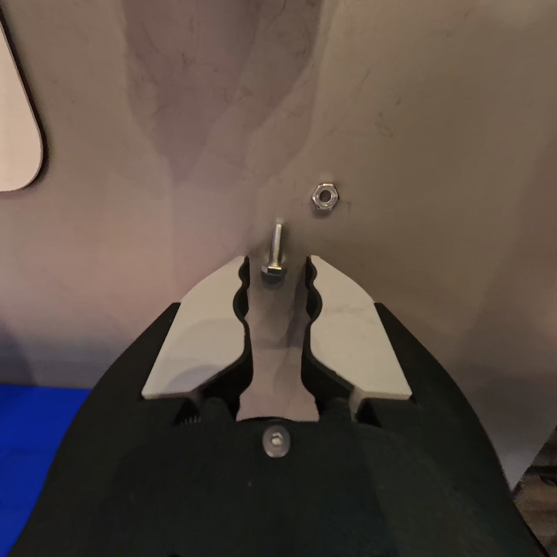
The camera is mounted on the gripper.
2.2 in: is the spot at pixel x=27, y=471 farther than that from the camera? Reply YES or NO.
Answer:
YES.
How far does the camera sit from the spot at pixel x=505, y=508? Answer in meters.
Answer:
0.043 m.
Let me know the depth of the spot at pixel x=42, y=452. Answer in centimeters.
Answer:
13.7 cm.
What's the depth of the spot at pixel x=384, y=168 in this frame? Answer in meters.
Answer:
0.130 m.
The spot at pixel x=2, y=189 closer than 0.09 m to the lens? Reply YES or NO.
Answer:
NO.
